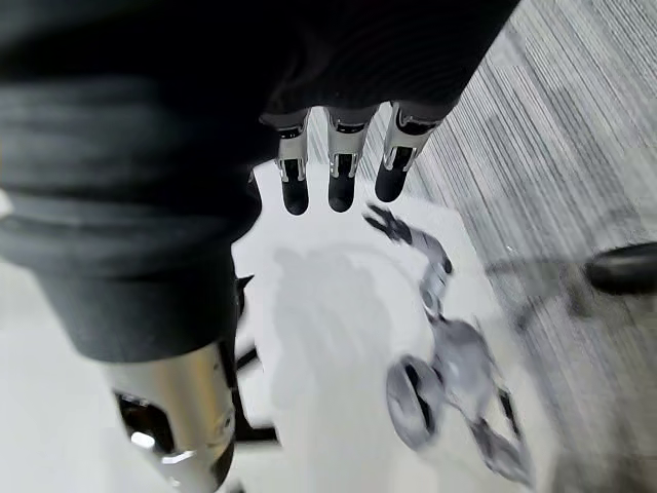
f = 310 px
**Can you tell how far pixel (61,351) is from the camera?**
Approximately 0.136 metres.

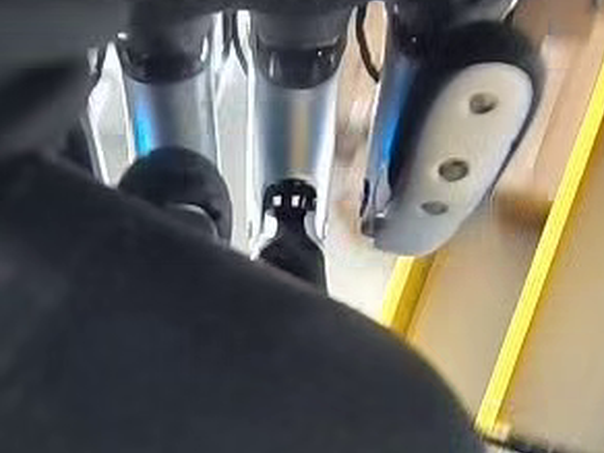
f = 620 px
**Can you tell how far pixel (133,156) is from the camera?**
Approximately 0.136 metres.

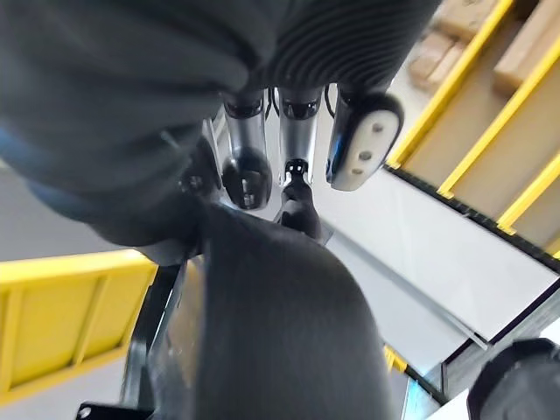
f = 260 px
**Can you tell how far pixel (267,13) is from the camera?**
Approximately 0.042 metres.

